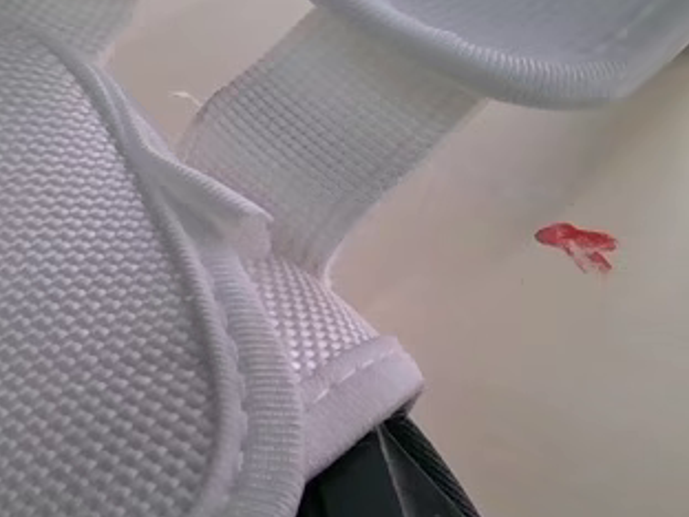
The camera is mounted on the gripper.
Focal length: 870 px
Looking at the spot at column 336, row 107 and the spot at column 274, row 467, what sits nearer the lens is the spot at column 274, row 467.
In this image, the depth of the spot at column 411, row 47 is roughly 0.093 m.
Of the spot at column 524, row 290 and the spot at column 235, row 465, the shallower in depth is the spot at column 235, row 465.
